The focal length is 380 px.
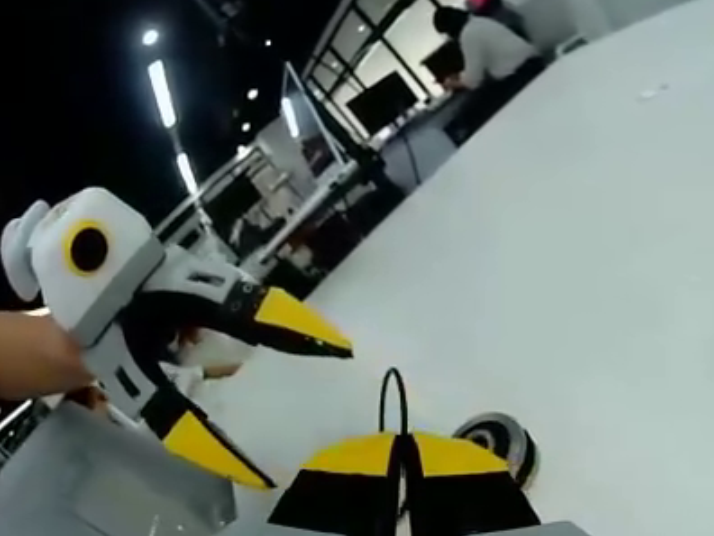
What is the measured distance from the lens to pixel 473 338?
24.4 centimetres

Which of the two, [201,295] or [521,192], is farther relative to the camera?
[521,192]

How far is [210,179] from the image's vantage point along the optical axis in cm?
443.5

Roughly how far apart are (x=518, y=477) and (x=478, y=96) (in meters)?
2.03

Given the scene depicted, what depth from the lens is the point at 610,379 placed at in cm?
14.0

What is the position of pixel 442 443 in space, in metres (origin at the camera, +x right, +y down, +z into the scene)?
(0.022, 0.048, 0.094)

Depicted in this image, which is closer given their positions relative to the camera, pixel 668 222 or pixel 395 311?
pixel 668 222

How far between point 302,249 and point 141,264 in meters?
3.27

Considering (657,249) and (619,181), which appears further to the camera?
(619,181)

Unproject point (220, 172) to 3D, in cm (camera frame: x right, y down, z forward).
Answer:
(-173.0, -116.1, 447.2)

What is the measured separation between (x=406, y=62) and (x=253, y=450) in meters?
3.73

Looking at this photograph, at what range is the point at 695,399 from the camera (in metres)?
0.10

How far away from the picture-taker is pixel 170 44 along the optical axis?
2310 mm

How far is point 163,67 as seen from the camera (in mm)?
2222

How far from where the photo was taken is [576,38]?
153.0cm

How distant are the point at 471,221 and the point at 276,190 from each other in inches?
141.77

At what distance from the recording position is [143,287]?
19.0 centimetres
